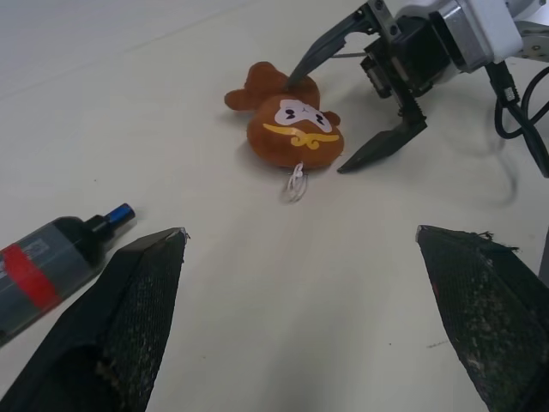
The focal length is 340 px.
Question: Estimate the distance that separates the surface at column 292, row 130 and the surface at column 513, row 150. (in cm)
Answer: 23.8

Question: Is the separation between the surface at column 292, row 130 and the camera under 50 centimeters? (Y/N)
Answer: Y.

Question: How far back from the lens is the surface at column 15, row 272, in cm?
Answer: 15.2

